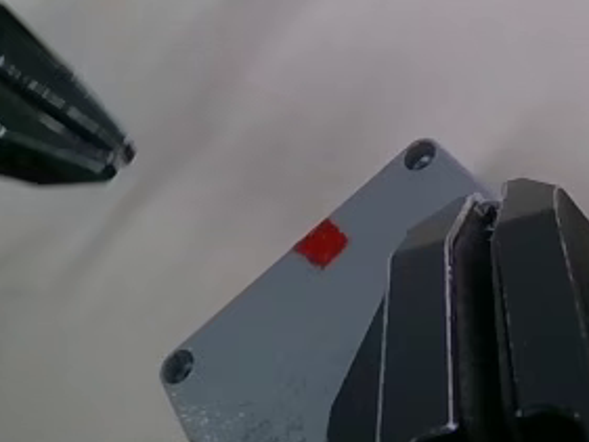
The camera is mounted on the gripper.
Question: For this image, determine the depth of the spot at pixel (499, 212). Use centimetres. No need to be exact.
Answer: It's about 8 cm away.

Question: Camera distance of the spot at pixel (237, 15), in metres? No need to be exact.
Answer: About 0.31 m.

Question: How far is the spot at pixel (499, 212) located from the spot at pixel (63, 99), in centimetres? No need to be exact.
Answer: Close to 11 cm.

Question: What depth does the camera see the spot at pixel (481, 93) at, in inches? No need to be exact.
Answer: I'd estimate 9 in.

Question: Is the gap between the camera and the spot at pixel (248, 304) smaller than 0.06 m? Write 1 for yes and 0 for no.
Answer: 0

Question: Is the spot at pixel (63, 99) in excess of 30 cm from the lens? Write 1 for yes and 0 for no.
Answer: 0

